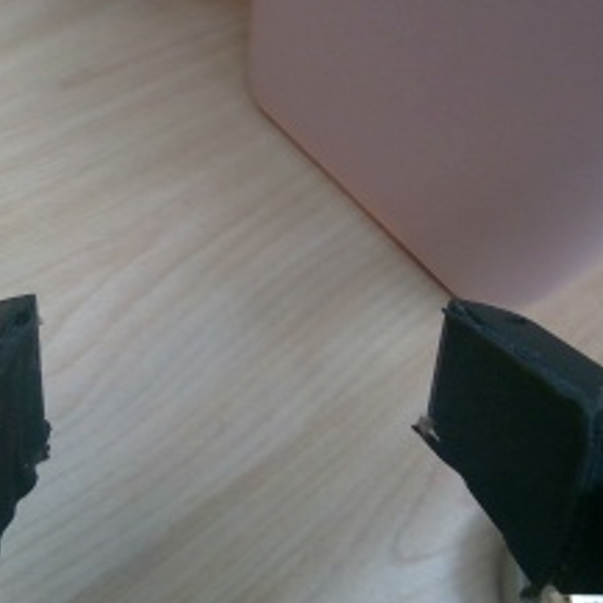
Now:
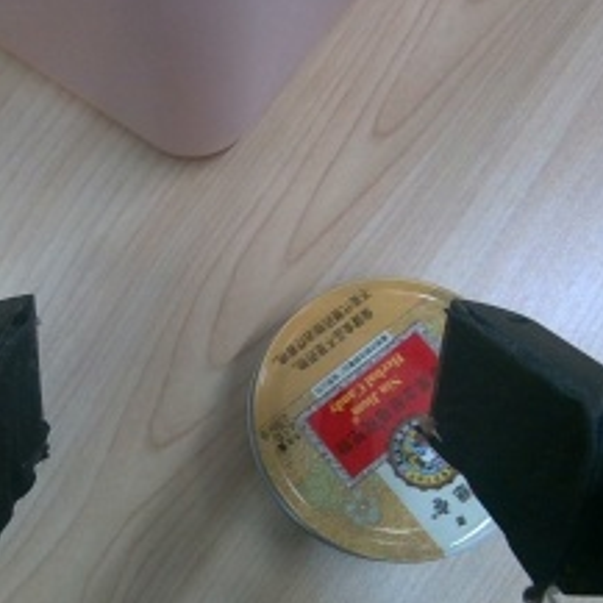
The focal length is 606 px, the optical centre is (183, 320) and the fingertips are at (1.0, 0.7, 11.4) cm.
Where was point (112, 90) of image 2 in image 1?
[425, 226]
